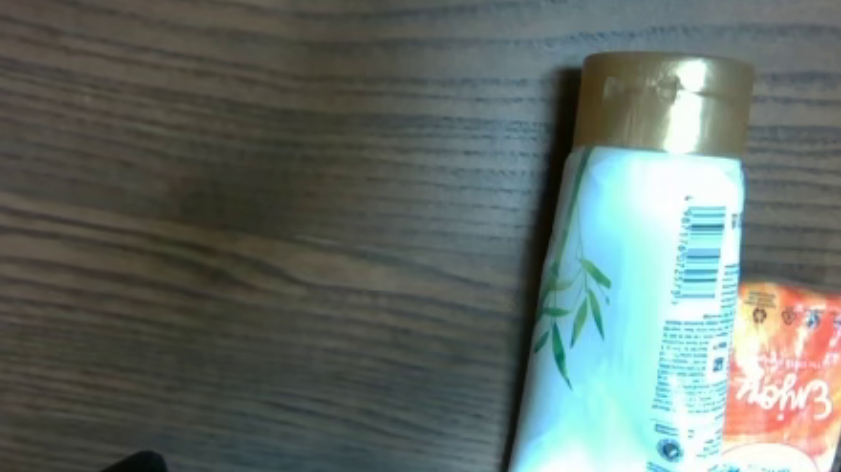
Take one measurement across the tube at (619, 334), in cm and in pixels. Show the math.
Physical span ~ 5.8 cm
Endpoints: (535, 319), (729, 355)
Span in pixels = sqrt((729 - 535)**2 + (355 - 319)**2) = 197 px
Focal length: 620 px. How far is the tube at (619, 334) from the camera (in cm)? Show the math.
Depth = focal length * physical span / span in pixels = 620 * 5.8 / 197 = 18.3 cm
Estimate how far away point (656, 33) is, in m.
0.202
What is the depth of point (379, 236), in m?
0.204
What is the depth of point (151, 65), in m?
0.188
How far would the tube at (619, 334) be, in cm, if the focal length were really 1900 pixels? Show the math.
Depth = focal length * physical span / span in pixels = 1900 * 5.8 / 197 = 55.9 cm
